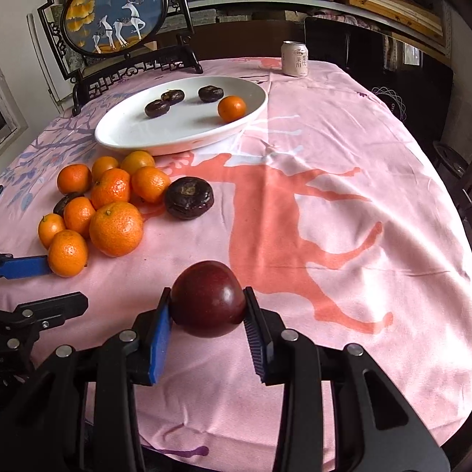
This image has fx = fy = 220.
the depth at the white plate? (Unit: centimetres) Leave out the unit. 27.6
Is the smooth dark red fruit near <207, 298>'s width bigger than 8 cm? Nope.
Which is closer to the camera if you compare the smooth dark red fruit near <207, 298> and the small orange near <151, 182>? smooth dark red fruit
